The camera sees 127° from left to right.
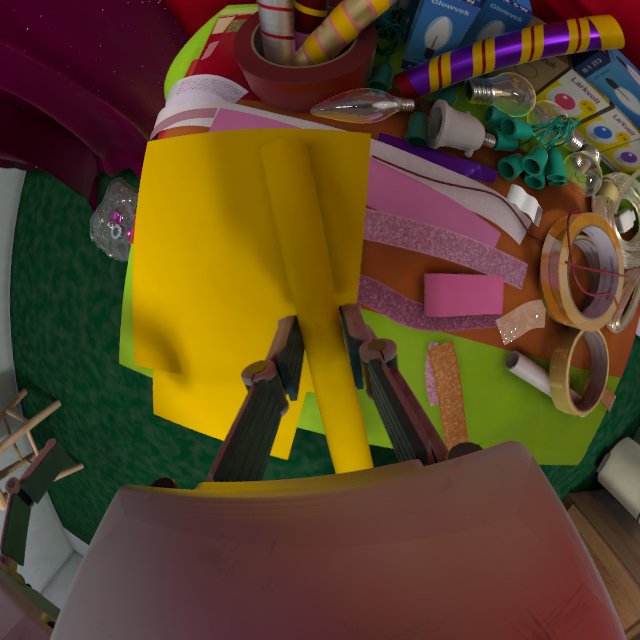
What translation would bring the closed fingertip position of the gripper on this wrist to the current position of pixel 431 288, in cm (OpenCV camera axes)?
(8.1, -3.5, 3.0)

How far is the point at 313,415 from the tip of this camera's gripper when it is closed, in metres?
0.098

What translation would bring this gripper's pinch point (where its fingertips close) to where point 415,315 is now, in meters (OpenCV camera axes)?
(0.074, -0.015, 0.046)

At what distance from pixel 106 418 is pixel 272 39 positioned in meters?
1.092

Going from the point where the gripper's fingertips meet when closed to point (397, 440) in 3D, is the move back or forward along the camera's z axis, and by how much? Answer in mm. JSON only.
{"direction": "back", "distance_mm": 85}

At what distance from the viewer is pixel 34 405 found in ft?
2.643

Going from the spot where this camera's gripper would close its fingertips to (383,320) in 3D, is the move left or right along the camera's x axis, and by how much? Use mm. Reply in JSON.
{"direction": "right", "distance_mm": 48}

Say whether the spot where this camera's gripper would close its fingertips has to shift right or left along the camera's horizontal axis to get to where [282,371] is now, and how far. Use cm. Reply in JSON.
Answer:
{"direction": "left", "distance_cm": 1.9}

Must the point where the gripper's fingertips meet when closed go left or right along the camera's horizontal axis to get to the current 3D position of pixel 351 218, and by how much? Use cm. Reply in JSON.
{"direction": "right", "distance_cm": 2.2}

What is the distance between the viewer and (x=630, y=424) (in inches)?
27.16

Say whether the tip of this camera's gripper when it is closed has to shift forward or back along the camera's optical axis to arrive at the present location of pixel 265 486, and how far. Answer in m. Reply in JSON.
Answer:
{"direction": "back", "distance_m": 0.116}

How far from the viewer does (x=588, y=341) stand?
0.688 ft

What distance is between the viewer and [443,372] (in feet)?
0.740

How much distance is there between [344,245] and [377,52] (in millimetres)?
185

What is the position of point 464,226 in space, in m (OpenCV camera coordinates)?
(0.115, -0.074, 0.203)

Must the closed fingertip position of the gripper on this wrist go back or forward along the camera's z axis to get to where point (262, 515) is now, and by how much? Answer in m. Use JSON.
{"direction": "back", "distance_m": 0.128}

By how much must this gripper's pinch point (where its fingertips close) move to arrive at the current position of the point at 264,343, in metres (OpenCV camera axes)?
(-0.046, 0.007, 0.056)

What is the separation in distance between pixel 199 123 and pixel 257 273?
0.147 meters

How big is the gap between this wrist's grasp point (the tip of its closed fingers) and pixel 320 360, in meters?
0.013

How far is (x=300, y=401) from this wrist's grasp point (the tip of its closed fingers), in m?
0.088
